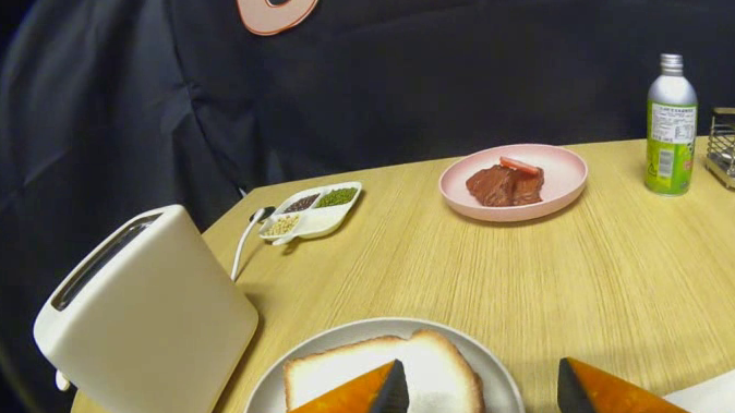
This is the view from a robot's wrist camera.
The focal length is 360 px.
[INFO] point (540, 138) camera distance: 64.7 cm
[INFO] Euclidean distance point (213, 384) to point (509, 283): 29.6 cm
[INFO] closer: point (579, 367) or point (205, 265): Point (579, 367)
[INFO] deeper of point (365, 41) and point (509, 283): Point (365, 41)
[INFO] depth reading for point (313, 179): 77.1 cm
